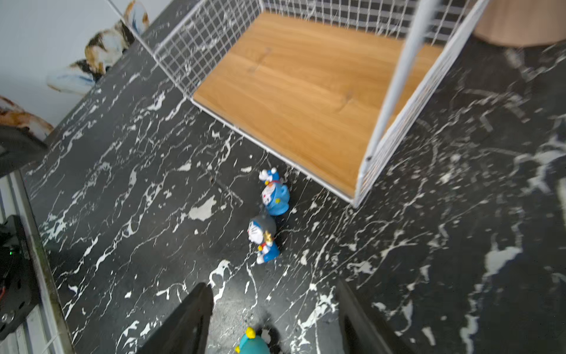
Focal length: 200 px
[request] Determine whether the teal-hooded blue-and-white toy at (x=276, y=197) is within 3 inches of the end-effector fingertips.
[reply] No.
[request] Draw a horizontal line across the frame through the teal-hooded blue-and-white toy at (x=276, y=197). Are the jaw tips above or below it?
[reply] Below.
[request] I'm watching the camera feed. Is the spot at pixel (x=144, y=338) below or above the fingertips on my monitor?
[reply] Below.
